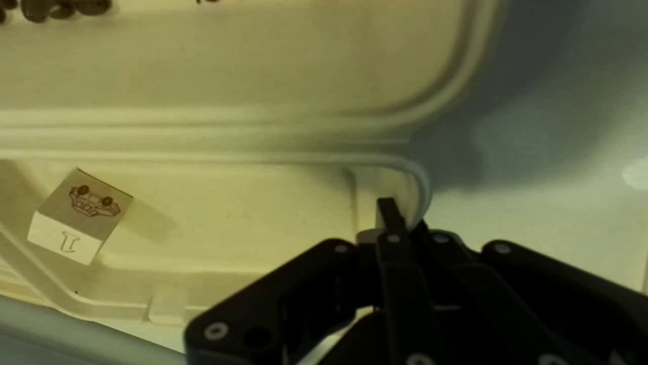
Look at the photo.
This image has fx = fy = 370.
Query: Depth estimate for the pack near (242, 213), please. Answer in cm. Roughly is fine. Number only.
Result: 21
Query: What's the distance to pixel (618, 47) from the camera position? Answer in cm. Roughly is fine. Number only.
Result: 12
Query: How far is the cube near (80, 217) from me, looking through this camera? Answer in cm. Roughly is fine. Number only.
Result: 19
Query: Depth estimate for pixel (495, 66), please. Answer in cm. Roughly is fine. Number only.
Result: 14
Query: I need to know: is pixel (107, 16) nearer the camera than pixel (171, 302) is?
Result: Yes
